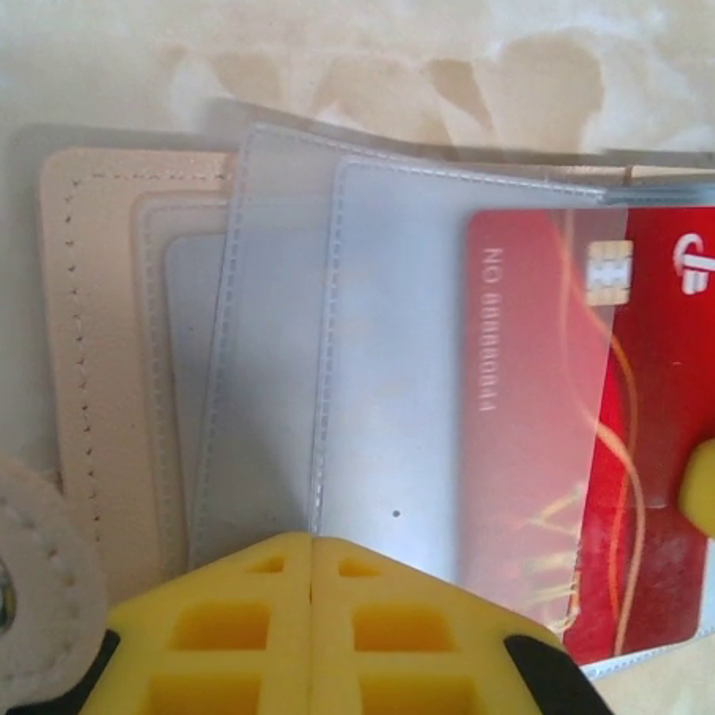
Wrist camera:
**If this picture were rotated 90 degrees clockwise, which of the red credit card seen at (673, 382) or the white looped logo seen at (696, 258) would be further left?**
the red credit card

**If the screen darkens row by row starting at the top, which of the white looped logo seen at (696, 258) or the red credit card seen at (673, 382) goes dark first?**
the white looped logo

**If someone said the camera shows the red credit card seen at (673, 382) on the gripper's left, would you disagree or agree?**
disagree

